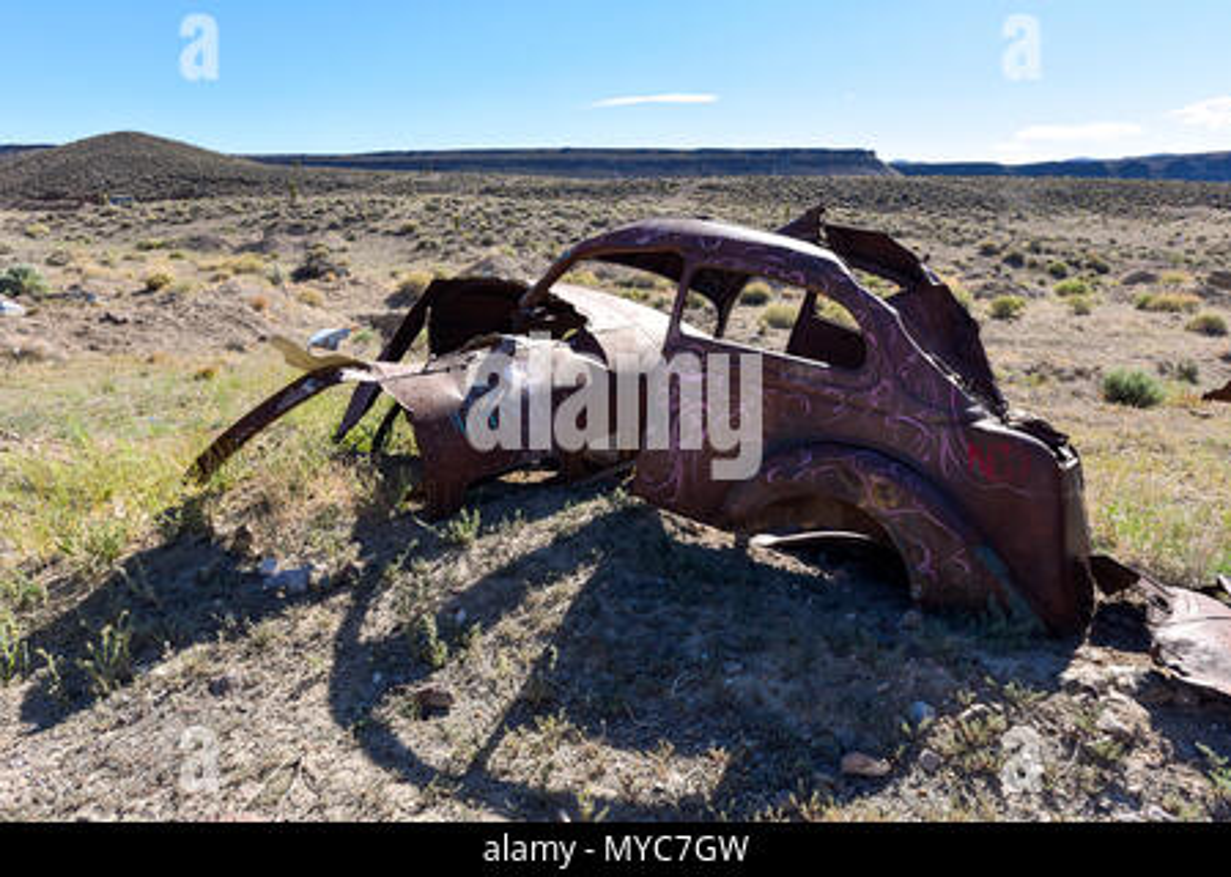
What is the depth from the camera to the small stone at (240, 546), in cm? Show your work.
Opposite edges: (242, 524), (242, 564)
Physical span parallel to the image plane ~ 25.1 cm
Span in pixels = 564 - 524 = 40 px
Focal length ~ 740 px
Distance = focal length * physical span / span in pixels = 740 * 25.1 / 40 = 464.4 cm
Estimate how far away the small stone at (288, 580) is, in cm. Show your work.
Opposite edges: (266, 583), (310, 577)
Physical span parallel to the image plane ~ 25.5 cm
Span in pixels = sqrt((310 - 266)**2 + (583 - 577)**2) = 44 px
Distance = focal length * physical span / span in pixels = 740 * 25.5 / 44 = 428.9 cm
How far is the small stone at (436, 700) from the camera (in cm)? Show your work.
Opposite edges: (412, 700), (454, 700)
Physical span parallel to the image plane ~ 18.8 cm
Span in pixels = 454 - 412 = 42 px
Distance = focal length * physical span / span in pixels = 740 * 18.8 / 42 = 331.2 cm
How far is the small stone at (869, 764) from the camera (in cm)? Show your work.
Opposite edges: (840, 762), (891, 770)
Physical span parallel to the image plane ~ 20.1 cm
Span in pixels = sqrt((891 - 840)**2 + (770 - 762)**2) = 52 px
Distance = focal length * physical span / span in pixels = 740 * 20.1 / 52 = 286.0 cm
